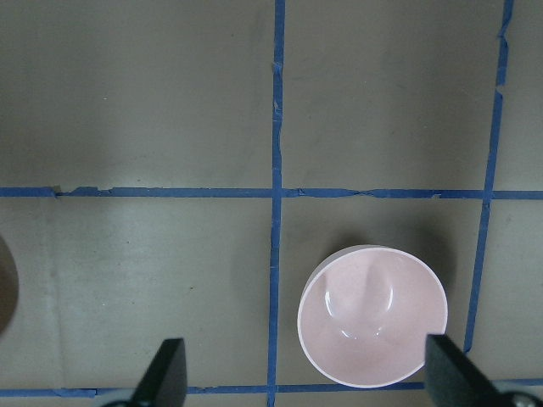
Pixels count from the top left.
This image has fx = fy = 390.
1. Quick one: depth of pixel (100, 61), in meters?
0.388 meters
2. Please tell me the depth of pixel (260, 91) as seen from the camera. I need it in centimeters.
40.2 centimeters
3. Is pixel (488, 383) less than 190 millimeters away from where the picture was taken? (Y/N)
Y
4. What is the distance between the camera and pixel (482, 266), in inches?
17.9 inches
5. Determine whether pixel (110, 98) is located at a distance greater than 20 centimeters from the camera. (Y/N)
Y
